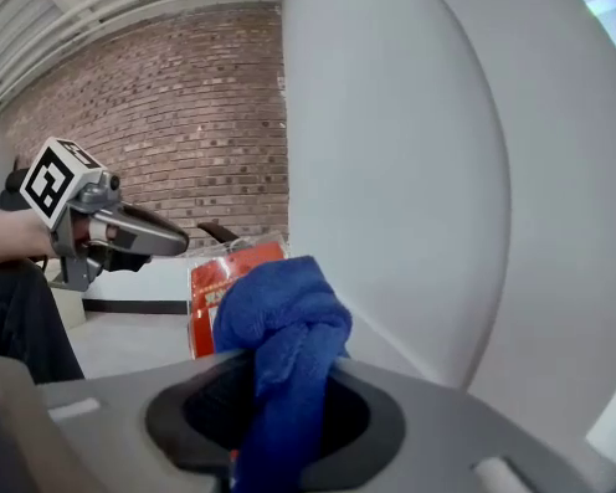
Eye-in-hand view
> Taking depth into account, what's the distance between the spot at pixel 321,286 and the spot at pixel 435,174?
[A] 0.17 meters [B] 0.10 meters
[A]
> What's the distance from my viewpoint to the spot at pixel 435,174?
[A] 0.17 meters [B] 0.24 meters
[A]
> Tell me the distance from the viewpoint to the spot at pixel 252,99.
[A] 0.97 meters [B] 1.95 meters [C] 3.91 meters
[A]
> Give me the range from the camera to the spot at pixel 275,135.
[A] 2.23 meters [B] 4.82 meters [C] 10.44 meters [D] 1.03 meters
[D]
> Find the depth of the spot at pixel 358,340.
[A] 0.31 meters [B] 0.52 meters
[A]
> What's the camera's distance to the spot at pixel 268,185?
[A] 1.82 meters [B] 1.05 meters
[B]
